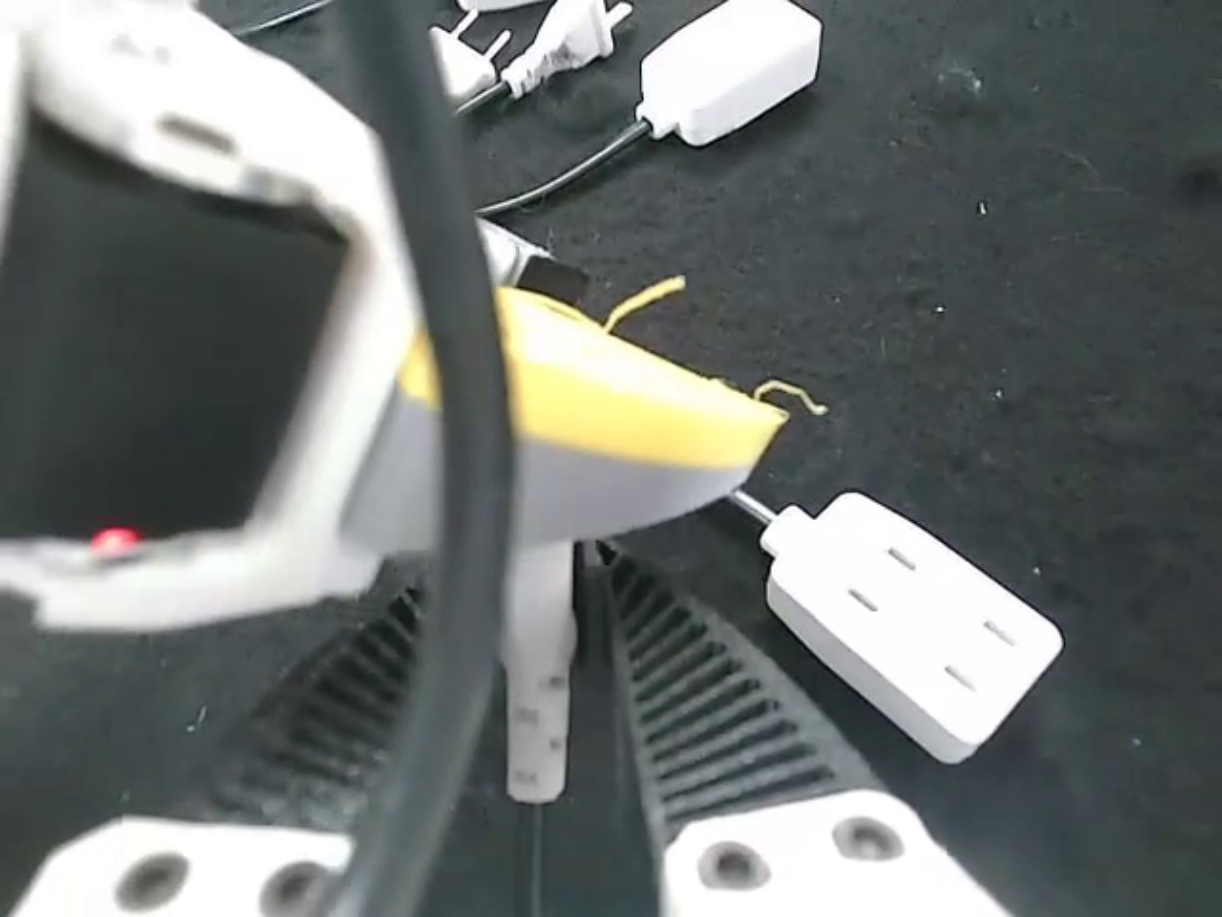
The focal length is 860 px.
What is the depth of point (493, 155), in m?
0.26
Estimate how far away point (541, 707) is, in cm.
12.1
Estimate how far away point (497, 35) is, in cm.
28.5
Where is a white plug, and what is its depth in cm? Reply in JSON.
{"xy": [923, 635], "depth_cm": 16.1}
